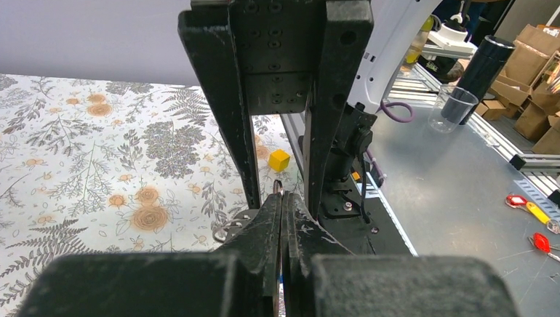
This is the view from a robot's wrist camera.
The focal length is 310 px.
Of the spot at (x=492, y=262) and the spot at (x=81, y=40), which has the smaller depth?
the spot at (x=492, y=262)
In this picture, how far from the camera is the spot at (x=348, y=139) in millimetres? No need to be exact.
approx. 452 millimetres
What's the camera's distance to the spot at (x=543, y=202) in millimetres? No need to be exact.
approx. 602 millimetres
